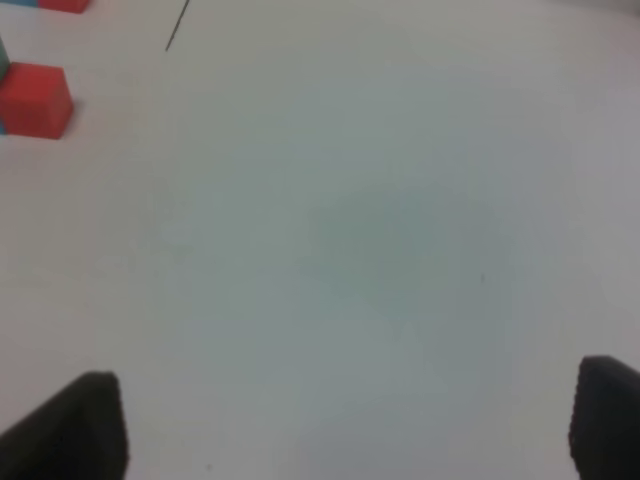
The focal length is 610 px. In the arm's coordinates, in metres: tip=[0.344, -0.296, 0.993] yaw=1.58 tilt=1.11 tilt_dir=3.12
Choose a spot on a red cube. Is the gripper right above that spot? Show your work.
Red cube: at (35, 97)
Spot straight below the gripper: below the picture
Gap right in the picture ≈ -0.193 m
Gap up in the picture ≈ 0.324 m
Picture right, in the arm's axes = (cos(yaw), sin(yaw)) = (cos(1.58), sin(1.58)) = (-0.009, 1.000)
Picture up, in the arm's axes = (-sin(yaw), cos(yaw)) = (-1.000, -0.009)
Move = gap right · picture right + gap up · picture up = -0.193 · (-0.009, 1.000) + 0.324 · (-1.000, -0.009) = (-0.322, -0.196) m
New position = tip + move = (0.344, -0.296) + (-0.322, -0.196) = (0.022, -0.492) m
Length of the move = √((-0.322)² + (-0.196)²) = 0.377 m
Lined up (within 0.02 m)? 0.377 ≥ 0.02, so no
